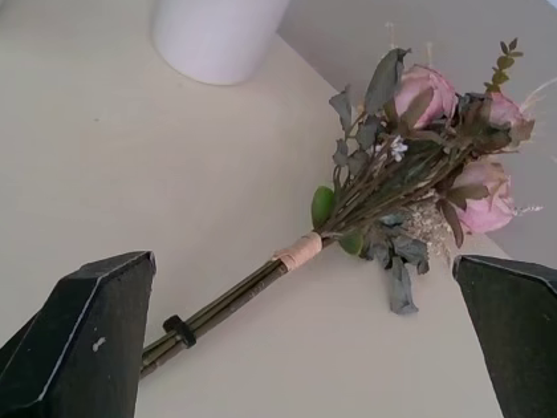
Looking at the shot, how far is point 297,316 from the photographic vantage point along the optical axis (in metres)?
0.28

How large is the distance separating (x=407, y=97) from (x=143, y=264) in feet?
0.72

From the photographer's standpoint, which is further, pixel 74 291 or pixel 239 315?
pixel 239 315

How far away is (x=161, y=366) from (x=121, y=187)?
0.10 metres

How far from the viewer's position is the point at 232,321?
26.5cm

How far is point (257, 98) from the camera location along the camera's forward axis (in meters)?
0.37

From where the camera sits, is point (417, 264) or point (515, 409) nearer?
point (515, 409)

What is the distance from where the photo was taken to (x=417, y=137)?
0.915 feet

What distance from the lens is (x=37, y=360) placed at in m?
0.06

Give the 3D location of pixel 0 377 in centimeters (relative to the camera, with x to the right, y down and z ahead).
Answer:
(-3.2, 2.0, 6.0)

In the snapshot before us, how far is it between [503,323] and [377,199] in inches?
8.18

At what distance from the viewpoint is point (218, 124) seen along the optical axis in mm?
339

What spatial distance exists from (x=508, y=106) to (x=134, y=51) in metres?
0.23

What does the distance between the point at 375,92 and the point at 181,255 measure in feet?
0.45

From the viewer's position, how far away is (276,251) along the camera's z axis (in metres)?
0.28

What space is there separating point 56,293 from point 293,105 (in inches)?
12.67

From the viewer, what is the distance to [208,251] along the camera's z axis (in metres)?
0.28

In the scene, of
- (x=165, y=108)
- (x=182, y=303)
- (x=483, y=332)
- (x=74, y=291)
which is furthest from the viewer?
(x=165, y=108)

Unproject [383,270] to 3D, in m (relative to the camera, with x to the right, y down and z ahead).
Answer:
(0.066, 0.038, 0.331)

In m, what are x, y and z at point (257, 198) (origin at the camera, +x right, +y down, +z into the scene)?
(-0.012, -0.006, 0.319)

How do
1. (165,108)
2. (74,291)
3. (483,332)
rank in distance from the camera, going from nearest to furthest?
(74,291), (483,332), (165,108)

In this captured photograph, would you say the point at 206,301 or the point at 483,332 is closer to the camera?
the point at 483,332

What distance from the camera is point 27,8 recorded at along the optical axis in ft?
1.05
